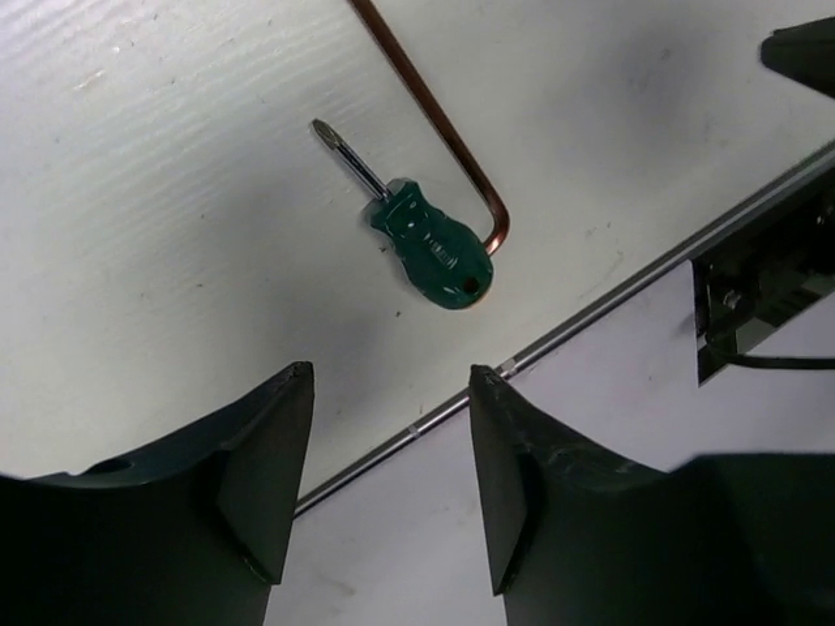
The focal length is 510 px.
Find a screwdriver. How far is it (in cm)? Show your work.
Pixel: (445, 260)
Endpoints: (313, 129), (480, 296)
Span in pixels = sqrt((480 - 313)**2 + (296 - 129)**2) = 236 px
True span ~ 9.3 cm
Depth = focal length * true span / span in pixels = 510 * 9.3 / 236 = 20.1 cm
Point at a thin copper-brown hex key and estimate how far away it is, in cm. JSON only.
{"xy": [393, 51], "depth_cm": 18.8}
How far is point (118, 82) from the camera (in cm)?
16.3
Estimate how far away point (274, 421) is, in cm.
10.8
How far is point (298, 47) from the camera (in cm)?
17.7
